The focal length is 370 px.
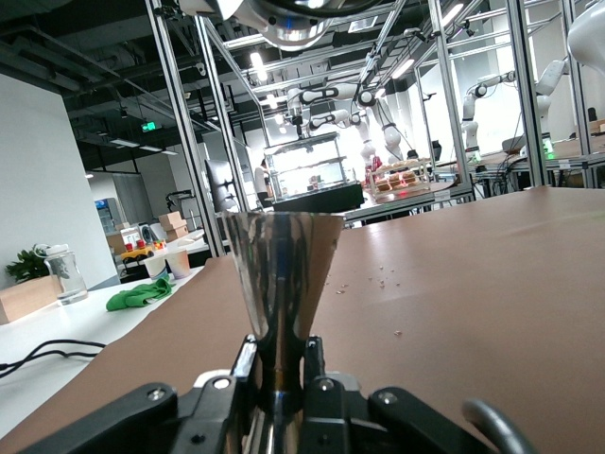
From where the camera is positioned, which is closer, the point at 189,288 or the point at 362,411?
the point at 362,411

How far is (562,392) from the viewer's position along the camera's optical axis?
28.6 centimetres

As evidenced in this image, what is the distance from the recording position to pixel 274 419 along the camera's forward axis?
131 mm

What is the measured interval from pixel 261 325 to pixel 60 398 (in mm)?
505

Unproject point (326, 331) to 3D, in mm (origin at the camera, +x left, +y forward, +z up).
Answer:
(-29, 503, -137)

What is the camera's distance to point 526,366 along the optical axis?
0.33 meters

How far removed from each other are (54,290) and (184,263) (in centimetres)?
54.3

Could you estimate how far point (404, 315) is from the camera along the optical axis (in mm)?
497

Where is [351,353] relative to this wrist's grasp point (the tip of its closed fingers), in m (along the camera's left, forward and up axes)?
(-0.064, 0.263, -0.080)

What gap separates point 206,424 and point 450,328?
39.1cm

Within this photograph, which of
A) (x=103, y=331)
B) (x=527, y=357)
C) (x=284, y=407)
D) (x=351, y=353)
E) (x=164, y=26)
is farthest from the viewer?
(x=164, y=26)

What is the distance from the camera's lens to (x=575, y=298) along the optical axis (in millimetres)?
432

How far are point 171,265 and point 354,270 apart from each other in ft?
2.26

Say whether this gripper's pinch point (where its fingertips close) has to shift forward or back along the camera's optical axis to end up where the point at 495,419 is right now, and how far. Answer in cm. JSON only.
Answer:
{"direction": "forward", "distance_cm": 2.9}

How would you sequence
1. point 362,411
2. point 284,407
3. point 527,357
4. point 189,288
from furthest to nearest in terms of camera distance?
point 189,288 → point 527,357 → point 284,407 → point 362,411

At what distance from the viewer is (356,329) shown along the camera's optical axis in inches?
19.20

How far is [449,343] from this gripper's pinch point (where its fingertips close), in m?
0.29

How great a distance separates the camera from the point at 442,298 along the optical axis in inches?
20.57

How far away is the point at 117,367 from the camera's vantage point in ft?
1.80

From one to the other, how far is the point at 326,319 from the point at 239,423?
1.430 ft

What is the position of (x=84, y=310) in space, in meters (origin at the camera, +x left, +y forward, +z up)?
(0.637, 1.050, -0.230)

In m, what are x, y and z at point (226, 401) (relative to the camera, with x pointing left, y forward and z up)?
(0.024, 0.113, -0.053)

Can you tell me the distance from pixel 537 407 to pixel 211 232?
1.16 metres

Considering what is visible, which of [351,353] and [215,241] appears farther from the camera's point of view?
[215,241]

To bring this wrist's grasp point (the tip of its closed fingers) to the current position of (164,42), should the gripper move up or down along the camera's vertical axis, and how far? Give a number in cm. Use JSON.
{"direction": "up", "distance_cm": 68.8}

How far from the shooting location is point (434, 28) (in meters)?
1.82

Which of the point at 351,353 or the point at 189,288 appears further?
the point at 189,288
